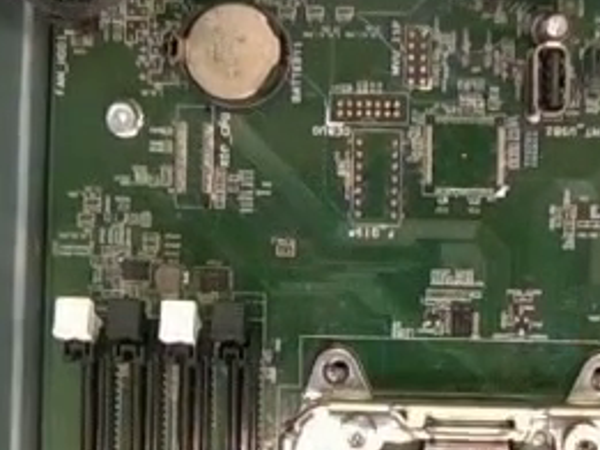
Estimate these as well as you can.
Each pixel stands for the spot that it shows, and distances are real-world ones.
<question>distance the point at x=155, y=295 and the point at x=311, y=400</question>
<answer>4.0 centimeters</answer>
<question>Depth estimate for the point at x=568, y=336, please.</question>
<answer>18.8 centimeters</answer>
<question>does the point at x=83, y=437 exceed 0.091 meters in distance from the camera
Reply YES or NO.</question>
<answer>YES</answer>
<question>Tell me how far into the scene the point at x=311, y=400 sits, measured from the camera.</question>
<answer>19.5 centimeters</answer>
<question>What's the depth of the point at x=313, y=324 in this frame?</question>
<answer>19.6 centimeters</answer>
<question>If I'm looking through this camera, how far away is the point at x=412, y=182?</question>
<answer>19.1 centimeters</answer>
